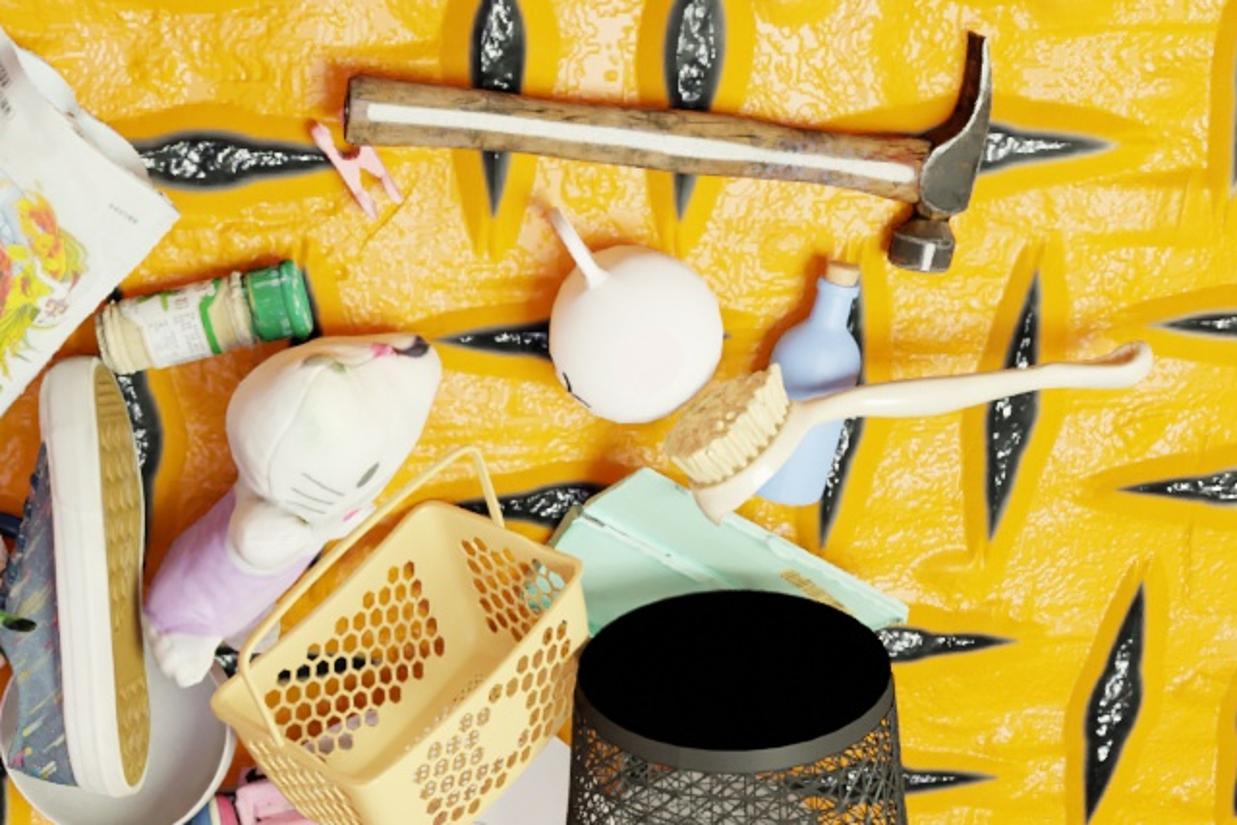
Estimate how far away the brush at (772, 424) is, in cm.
92.8
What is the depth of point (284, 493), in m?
0.902
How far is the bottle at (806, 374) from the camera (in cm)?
96.5
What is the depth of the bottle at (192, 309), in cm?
92.9
